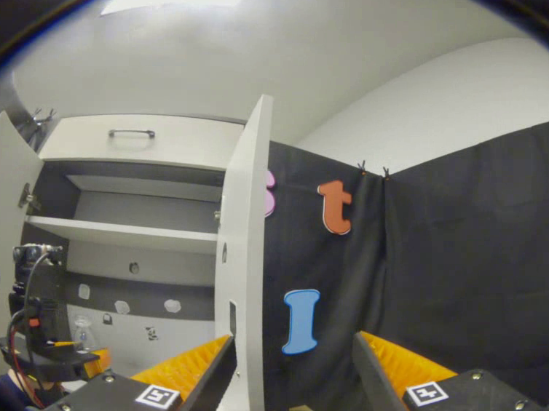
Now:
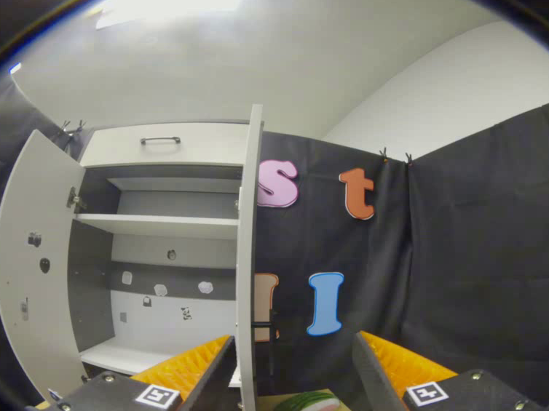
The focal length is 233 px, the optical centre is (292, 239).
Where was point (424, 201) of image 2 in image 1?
[401, 217]
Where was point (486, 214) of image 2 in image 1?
[466, 233]
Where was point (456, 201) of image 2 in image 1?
[435, 219]
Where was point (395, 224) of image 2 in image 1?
[370, 241]
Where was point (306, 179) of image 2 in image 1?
[284, 189]
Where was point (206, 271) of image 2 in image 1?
[172, 288]
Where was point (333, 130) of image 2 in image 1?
[305, 140]
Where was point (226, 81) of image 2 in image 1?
[205, 81]
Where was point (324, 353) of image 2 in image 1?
[301, 371]
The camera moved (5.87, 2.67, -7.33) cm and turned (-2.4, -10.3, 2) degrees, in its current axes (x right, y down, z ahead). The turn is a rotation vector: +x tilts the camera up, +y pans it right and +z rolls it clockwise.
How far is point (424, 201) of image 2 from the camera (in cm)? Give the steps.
Match in image 1: (401, 217)
Lens distortion: too large to triangulate
Depth by eye ≈ 102.9 cm
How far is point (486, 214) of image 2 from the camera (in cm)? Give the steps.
Match in image 1: (466, 233)
Lens distortion: too large to triangulate
Depth by eye ≈ 70.4 cm
